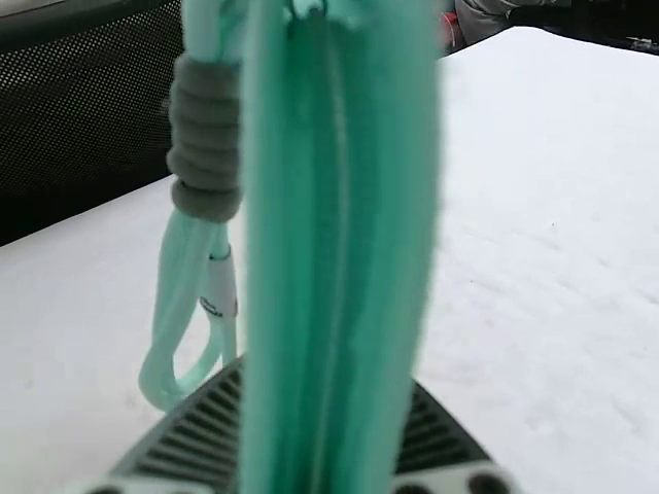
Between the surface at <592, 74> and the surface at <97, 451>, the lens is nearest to the surface at <97, 451>.
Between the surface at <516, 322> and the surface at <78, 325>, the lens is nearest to the surface at <516, 322>.
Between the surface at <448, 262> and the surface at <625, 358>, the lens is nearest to the surface at <625, 358>.
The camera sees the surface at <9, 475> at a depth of 0.26 meters.
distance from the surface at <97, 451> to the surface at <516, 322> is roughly 0.25 meters
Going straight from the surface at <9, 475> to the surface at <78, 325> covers 0.10 meters.
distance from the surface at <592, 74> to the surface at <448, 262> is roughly 0.27 meters
